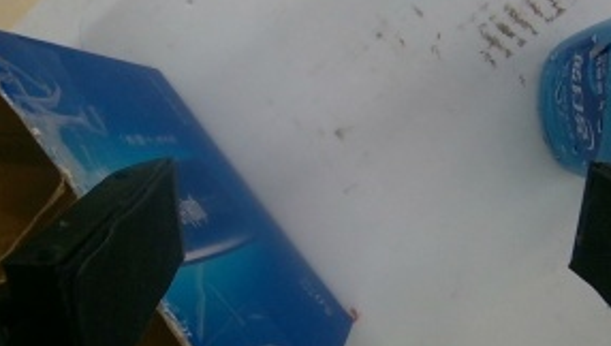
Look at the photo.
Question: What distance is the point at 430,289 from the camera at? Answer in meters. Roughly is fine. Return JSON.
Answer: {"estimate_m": 0.33}

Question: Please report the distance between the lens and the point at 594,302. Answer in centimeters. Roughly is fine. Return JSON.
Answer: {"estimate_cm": 31}

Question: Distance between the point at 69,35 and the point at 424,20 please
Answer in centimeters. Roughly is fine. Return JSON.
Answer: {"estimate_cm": 28}

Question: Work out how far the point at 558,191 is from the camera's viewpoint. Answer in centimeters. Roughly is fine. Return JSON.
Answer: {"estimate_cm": 31}

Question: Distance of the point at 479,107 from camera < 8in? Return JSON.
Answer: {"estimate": false}

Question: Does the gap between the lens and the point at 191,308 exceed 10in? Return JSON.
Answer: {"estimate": false}

